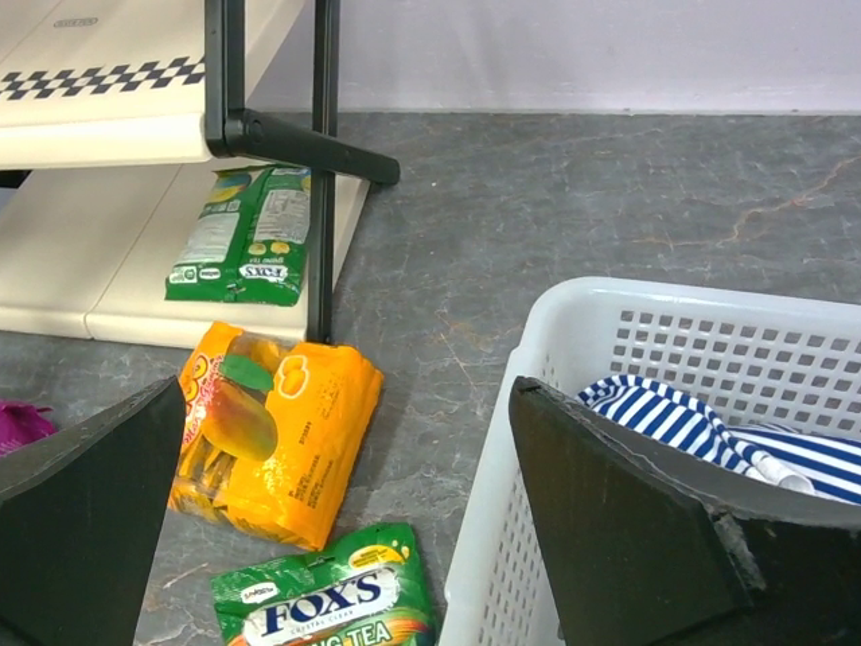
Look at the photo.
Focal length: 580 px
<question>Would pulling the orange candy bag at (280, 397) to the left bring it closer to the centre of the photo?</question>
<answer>no</answer>
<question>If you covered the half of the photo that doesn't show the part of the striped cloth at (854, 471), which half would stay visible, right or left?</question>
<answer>right</answer>
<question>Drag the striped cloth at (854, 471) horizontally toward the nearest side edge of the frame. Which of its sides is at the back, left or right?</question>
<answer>left</answer>
